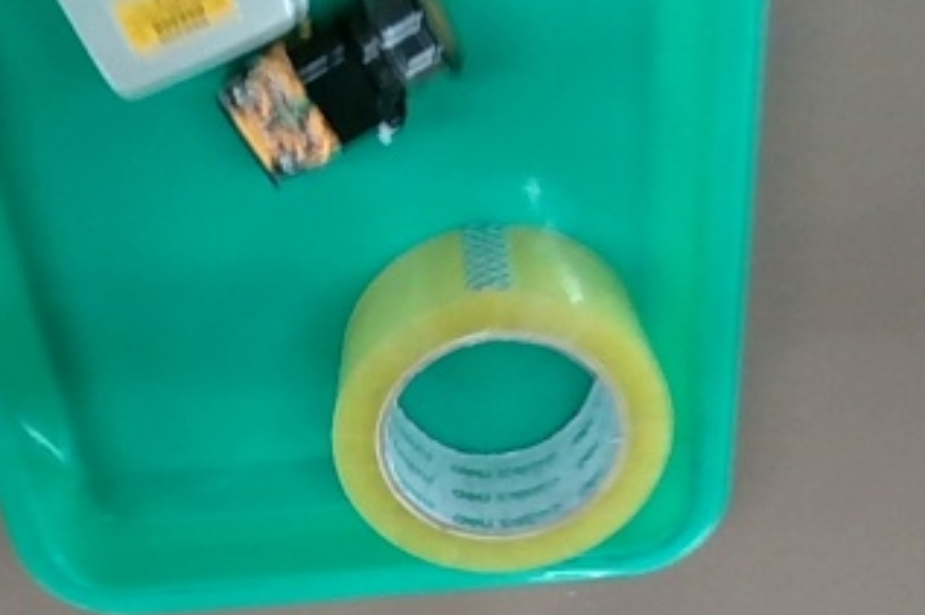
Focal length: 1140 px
i wonder if the tape at column 526, row 508 is wider than 20 centimetres
A) Yes
B) No
B
How far does the camera sit from the tape at column 526, row 508?
A) 27.2 centimetres
B) 40.2 centimetres
B
Camera distance of the green tray at column 135, row 304?
A) 61.9 centimetres
B) 39.4 centimetres
B
Taking depth into account, what's the distance between the tape at column 526, row 508 and the green tray at column 135, row 304?
A) 29.6 centimetres
B) 15.5 centimetres
C) 56.6 centimetres
B
